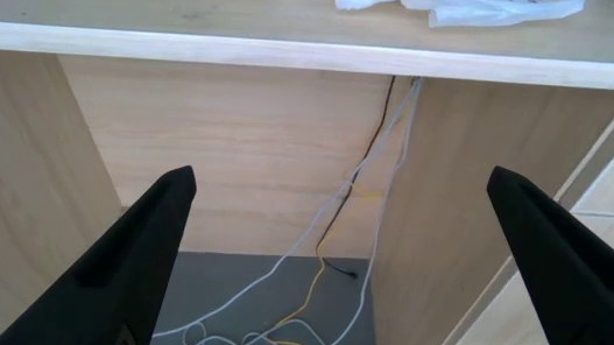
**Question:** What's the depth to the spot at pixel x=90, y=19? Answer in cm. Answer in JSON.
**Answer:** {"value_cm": 27}

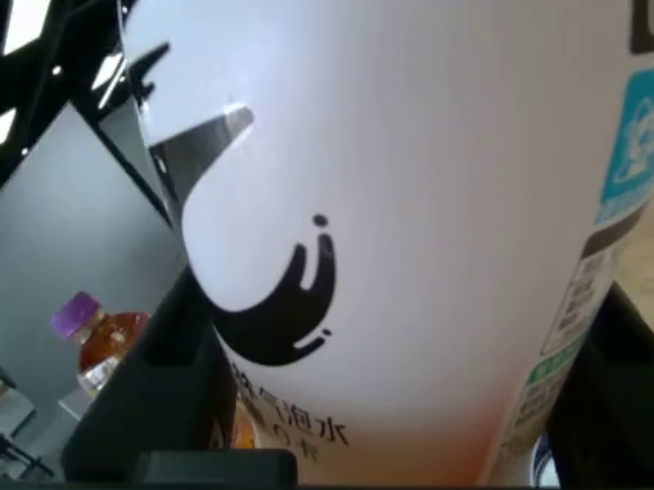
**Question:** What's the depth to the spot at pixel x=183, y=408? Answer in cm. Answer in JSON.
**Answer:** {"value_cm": 8}

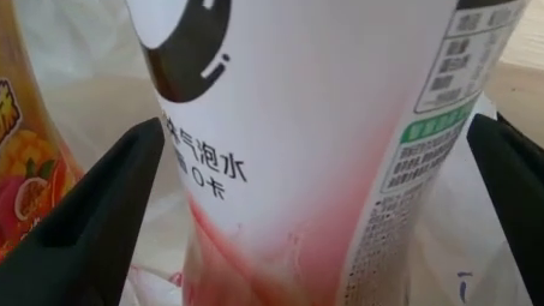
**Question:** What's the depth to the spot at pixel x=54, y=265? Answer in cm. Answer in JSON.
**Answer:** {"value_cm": 7}

